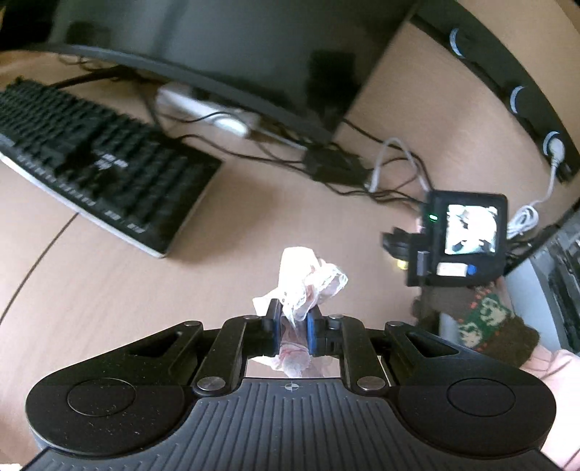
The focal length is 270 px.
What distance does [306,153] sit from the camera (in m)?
0.410

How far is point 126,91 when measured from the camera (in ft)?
1.149

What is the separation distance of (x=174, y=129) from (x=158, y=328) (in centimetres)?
28.7

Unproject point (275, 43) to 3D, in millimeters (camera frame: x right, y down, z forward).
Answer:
(-14, -219, 240)

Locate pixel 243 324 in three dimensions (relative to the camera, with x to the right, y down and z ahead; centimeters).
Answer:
(-1.7, 2.9, 9.7)

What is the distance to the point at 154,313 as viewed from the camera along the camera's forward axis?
20.0 centimetres

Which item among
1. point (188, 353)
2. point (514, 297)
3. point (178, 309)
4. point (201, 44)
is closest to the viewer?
point (188, 353)

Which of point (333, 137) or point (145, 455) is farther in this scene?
point (333, 137)

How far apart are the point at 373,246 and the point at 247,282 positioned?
201 mm

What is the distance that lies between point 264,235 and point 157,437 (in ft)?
0.874

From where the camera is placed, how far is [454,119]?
0.370m

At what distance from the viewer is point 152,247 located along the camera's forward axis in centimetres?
21.5

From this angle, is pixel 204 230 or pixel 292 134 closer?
pixel 204 230

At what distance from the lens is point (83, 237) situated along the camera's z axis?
0.203 metres

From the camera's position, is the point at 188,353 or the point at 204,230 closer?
the point at 188,353

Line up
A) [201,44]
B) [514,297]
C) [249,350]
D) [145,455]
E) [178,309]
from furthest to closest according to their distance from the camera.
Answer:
[514,297] → [201,44] → [178,309] → [249,350] → [145,455]

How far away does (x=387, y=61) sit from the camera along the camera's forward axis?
0.334m

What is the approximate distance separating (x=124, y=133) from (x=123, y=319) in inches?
7.67

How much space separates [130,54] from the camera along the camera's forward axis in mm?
243

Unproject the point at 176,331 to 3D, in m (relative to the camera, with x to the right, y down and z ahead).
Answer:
(-0.039, 0.030, 0.086)

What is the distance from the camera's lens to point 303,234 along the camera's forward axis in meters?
0.329

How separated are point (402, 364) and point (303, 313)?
0.062 meters

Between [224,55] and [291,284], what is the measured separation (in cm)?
27.1
